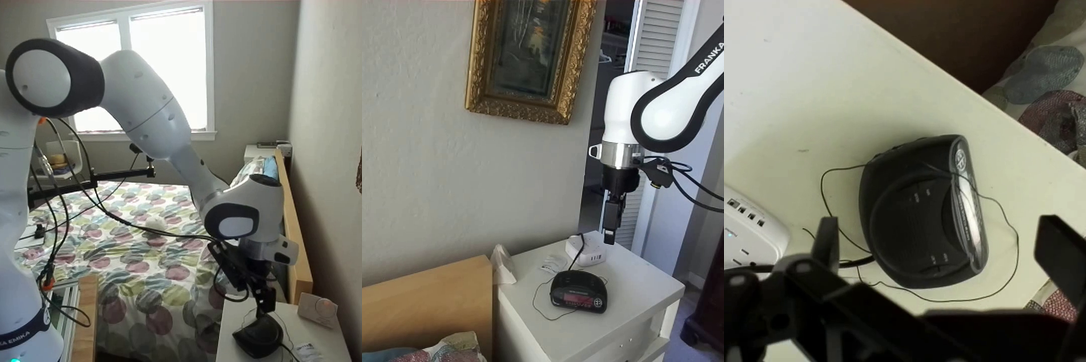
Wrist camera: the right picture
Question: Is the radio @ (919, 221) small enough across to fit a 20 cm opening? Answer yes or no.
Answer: Yes.

